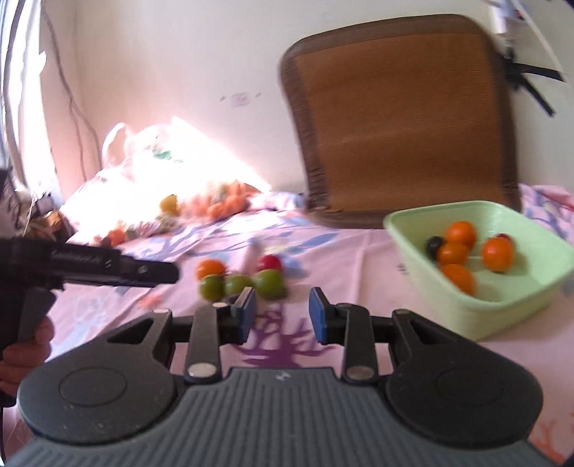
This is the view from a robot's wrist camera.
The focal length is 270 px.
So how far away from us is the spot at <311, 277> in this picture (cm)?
Estimated at 27.6 cm.
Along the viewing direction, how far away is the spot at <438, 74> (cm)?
30.5 cm or so.
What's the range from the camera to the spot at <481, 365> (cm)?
Depth: 4.8 cm.
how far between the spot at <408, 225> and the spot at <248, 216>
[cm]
About 29.7 cm apart.
